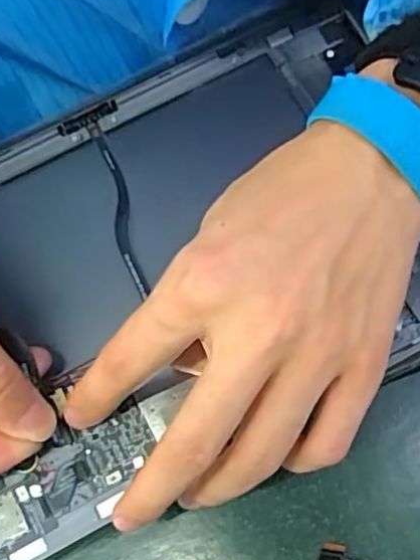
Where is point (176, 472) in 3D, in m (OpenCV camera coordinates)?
(-0.011, 0.063, 0.197)

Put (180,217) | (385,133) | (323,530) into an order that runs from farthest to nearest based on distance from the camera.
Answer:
(180,217) > (323,530) > (385,133)

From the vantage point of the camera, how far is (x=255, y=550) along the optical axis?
0.242m

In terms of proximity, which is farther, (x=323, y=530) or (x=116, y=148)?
(x=116, y=148)

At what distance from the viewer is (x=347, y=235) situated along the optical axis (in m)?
0.204

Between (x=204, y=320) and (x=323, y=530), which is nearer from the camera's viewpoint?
(x=204, y=320)

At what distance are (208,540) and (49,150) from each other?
18.6 cm

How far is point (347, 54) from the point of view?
294 millimetres

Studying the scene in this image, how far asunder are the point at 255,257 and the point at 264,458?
0.221 ft

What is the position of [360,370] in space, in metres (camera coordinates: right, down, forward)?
(0.051, 0.031, 0.204)

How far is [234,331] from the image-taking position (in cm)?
19.1

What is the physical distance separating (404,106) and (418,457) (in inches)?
5.49

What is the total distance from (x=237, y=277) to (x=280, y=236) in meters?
0.022

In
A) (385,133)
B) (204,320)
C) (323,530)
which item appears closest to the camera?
(204,320)

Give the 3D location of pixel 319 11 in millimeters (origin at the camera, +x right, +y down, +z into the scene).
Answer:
(52, -121, 303)

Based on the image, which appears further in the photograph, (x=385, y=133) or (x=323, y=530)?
(x=323, y=530)

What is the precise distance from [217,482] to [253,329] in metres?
0.062

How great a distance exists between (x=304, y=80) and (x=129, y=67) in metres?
0.080

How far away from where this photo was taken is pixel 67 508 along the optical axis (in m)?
0.238

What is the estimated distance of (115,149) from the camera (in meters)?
0.298

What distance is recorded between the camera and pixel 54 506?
0.239m

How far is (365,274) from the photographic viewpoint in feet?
0.672

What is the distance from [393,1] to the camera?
24.0 cm
